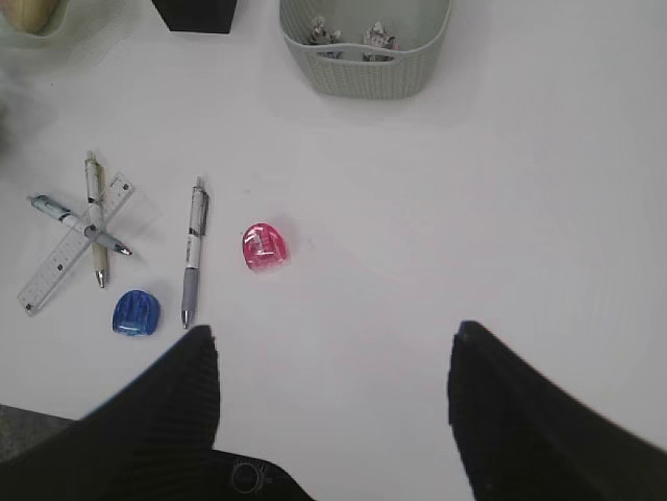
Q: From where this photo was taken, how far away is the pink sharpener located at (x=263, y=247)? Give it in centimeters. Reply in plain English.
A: The z-distance from the camera to the pink sharpener located at (x=263, y=247) is 46.9 cm.
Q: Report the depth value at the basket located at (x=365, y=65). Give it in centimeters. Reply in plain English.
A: The basket located at (x=365, y=65) appears at a camera distance of 44.8 cm.
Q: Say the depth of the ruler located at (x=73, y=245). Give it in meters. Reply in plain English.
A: The range from the camera to the ruler located at (x=73, y=245) is 0.492 m.
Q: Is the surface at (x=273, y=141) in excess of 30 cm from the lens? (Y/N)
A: Y.
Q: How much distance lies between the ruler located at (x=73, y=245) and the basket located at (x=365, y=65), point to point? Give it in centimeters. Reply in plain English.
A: The Euclidean distance from the ruler located at (x=73, y=245) to the basket located at (x=365, y=65) measures 32.2 cm.
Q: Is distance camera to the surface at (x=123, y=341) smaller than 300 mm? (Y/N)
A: N.
